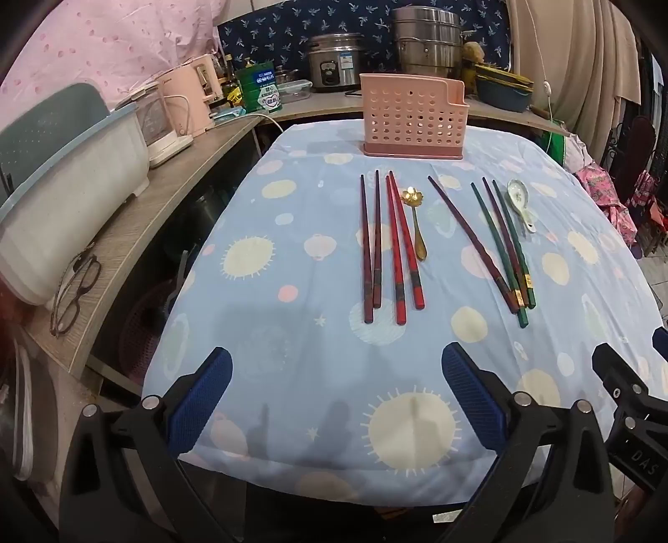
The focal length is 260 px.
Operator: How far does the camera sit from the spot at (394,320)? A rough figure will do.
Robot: 0.21 m
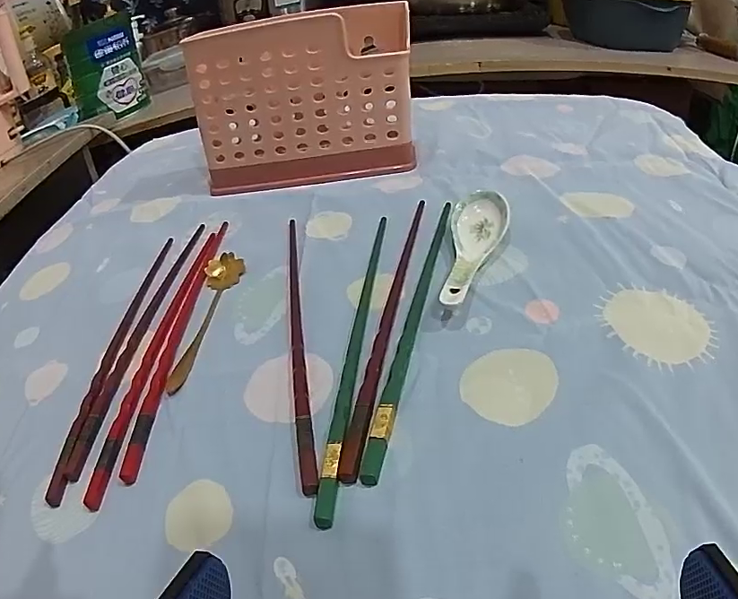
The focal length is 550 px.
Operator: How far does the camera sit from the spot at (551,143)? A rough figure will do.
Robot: 0.49 m
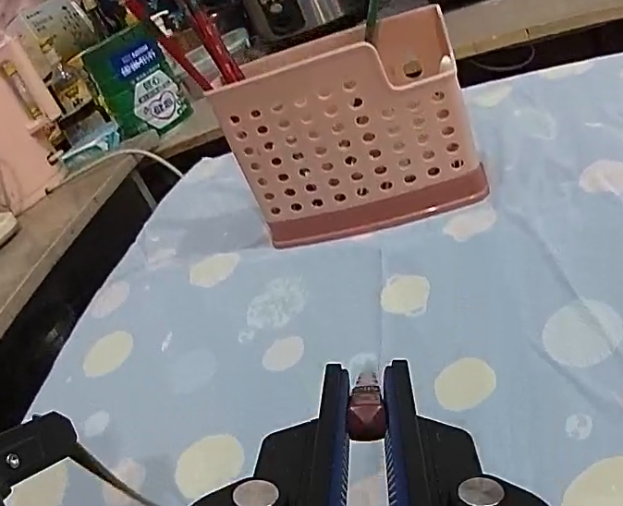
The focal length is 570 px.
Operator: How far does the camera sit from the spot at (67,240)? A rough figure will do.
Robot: 0.65 m
